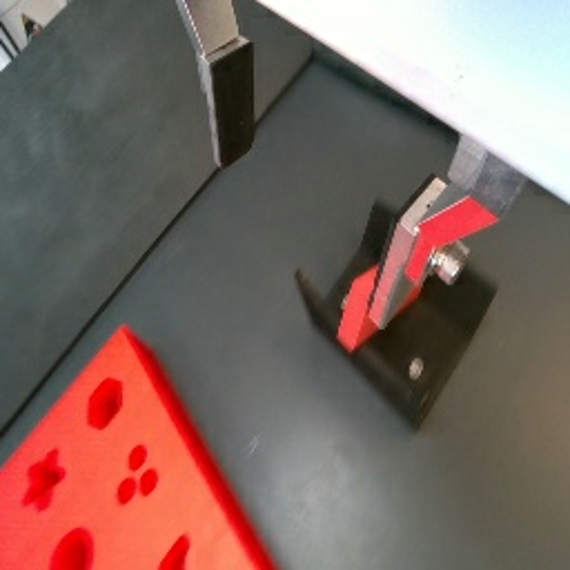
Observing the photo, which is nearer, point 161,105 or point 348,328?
point 348,328

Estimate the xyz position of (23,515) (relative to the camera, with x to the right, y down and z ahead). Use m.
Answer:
(-0.222, 0.149, 0.301)

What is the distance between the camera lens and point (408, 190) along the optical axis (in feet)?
1.223

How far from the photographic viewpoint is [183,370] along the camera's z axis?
1.207 ft

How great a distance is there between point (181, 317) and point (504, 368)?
316 millimetres

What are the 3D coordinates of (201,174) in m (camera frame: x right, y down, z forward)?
(-0.099, -0.108, 0.447)

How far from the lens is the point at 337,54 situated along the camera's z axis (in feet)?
1.499

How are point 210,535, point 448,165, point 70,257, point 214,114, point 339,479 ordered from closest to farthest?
point 214,114 < point 210,535 < point 339,479 < point 448,165 < point 70,257

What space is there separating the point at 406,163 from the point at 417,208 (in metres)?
0.314

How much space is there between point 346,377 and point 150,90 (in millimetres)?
338

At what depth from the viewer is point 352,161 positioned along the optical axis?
407 millimetres

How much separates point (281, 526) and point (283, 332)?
132 millimetres

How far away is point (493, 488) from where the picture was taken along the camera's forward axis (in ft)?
0.852

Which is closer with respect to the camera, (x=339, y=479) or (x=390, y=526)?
(x=390, y=526)

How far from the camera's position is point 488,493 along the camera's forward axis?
25.9 centimetres

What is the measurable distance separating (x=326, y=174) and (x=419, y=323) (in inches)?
6.83

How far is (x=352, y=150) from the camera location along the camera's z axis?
413mm

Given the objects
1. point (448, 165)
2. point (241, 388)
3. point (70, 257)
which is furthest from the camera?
point (70, 257)

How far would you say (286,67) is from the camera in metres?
0.471

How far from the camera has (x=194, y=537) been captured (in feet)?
0.841

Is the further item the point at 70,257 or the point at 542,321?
the point at 70,257

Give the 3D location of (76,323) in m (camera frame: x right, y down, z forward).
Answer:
(-0.242, 0.033, 0.415)

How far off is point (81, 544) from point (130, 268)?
227 mm
